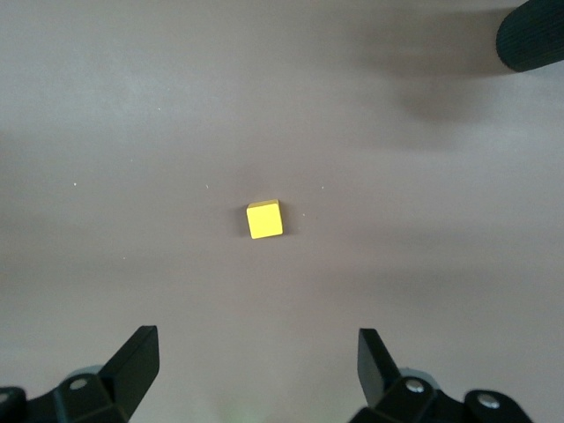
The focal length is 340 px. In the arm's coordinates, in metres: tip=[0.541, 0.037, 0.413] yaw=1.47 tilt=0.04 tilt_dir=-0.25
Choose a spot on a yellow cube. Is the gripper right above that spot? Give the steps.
Yellow cube: pixel (264, 218)
Going straight down, the gripper lands at: (276, 213)
Offset right in the image: about -0.018 m
Offset up in the image: about -0.007 m
Image right, in the arm's axes = (cos(yaw), sin(yaw)) = (cos(1.47), sin(1.47)) = (0.101, 0.995)
Image up, in the arm's axes = (-sin(yaw), cos(yaw)) = (-0.995, 0.101)
Move = offset right * image right + offset up * image up = -0.018 * (0.101, 0.995) + (-0.007) * (-0.995, 0.101) = (0.005, -0.019) m
New position = tip + move = (0.541, 0.037) + (0.005, -0.019) = (0.546, 0.018) m
Distance to move = sqrt(0.005^2 + (-0.019)^2) = 0.01965 m
Lined up (within 0.02 m)? 0.01965 < 0.02, so yes
